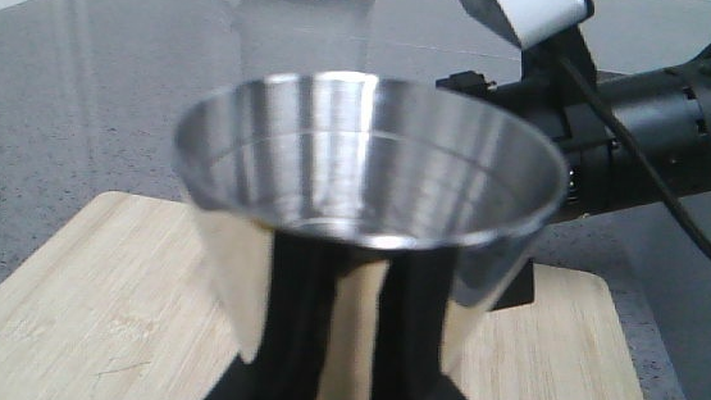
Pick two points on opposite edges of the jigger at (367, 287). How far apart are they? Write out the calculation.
True size ≈ 3.6 cm
Endpoints: (233, 326), (530, 242)
Apparent size = √((530 - 233)² + (326 - 242)²) = 309 px
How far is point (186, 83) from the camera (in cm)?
57.1
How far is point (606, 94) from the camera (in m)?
0.26
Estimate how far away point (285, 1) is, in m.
0.87
